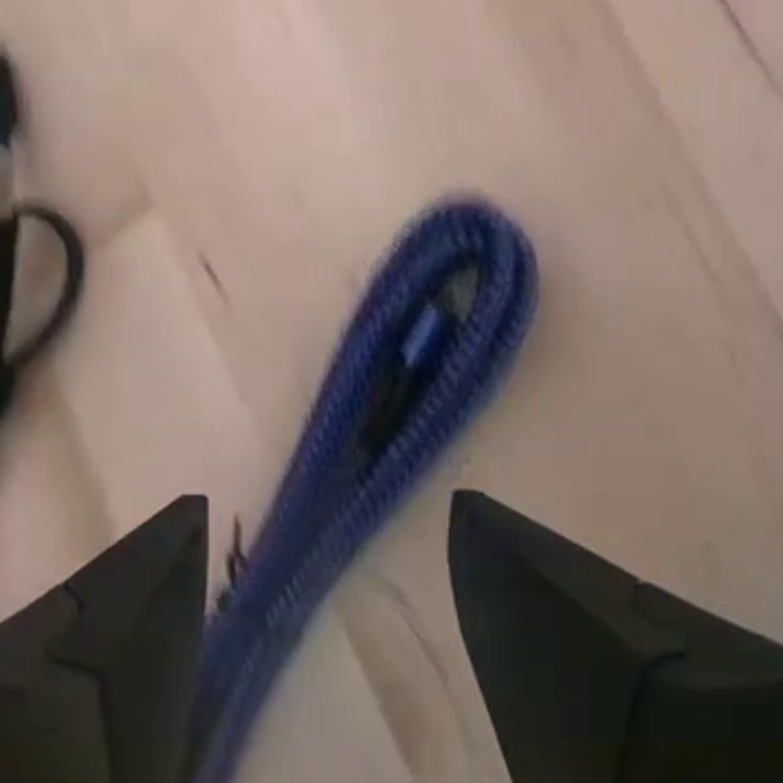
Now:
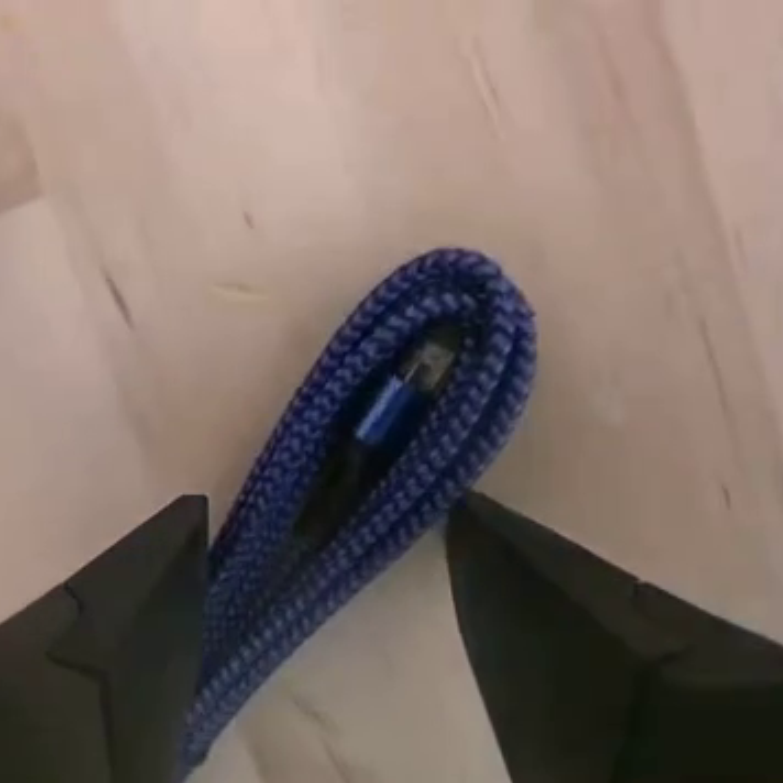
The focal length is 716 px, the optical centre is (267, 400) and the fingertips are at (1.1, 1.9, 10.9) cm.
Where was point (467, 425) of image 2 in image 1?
[481, 349]
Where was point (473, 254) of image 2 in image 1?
[477, 200]
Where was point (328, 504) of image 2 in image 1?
[384, 418]
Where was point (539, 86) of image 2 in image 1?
[510, 61]
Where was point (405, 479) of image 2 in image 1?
[435, 399]
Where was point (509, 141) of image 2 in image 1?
[493, 106]
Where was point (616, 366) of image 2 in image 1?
[616, 264]
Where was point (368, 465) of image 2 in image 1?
[413, 381]
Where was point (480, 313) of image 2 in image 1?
[487, 250]
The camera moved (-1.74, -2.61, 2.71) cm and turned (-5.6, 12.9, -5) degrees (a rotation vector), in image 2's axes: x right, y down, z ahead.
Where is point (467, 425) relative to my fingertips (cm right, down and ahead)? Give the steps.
In image 1: (481, 349)
Lens distortion: small
With the camera's turn undone = (481, 349) rotated by (5.6, -12.9, 5) degrees = (322, 293)
Disparity in x = 322 - 467 = -145 px
Pixels from centre = 322 - 267 = 55 px
Depth = (focal length * move right - pixels from centre * move ahead) / disparity = (716 * (-1.74) - 55 * 2.71) / (-145) = (-1245.84 - 149.05) / (-145) = -1394.89 / (-145) = 9.6 cm
Right of the camera = (x - centre x) * depth / focal length = (467 - 267) * 9.6 / 716 = 2.7 cm
Down from the camera = (y - centre y) * depth / focal length = (425 - 400) * 9.6 / 716 = 0.3 cm
From the fingertips = (right, down, depth) - fingertips = (2.7, 0.3, 9.6) - (1.1, 1.9, 10.9) = (1.6, -1.6, -1.3) cm
Between the fingers? no
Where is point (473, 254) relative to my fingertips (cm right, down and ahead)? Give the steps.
In image 1: (477, 200)
Lens distortion: small
With the camera's turn undone = (477, 200) rotated by (5.6, -12.9, 5) degrees = (333, 144)
Disparity in x = 333 - 473 = -140 px
Pixels from centre = 333 - 267 = 66 px
Depth = (focal length * move right - pixels from centre * move ahead) / disparity = (716 * (-1.74) - 66 * 2.71) / (-140) = (-1245.84 - 178.86) / (-140) = -1424.7 / (-140) = 10.2 cm
Right of the camera = (x - centre x) * depth / focal length = (473 - 267) * 10.2 / 716 = 2.9 cm
Down from the camera = (y - centre y) * depth / focal length = (254 - 400) * 10.2 / 716 = -2.1 cm
From the fingertips = (right, down, depth) - fingertips = (2.9, -2.1, 10.2) - (1.1, 1.9, 10.9) = (1.8, -4.0, -0.7) cm
Between the fingers? no
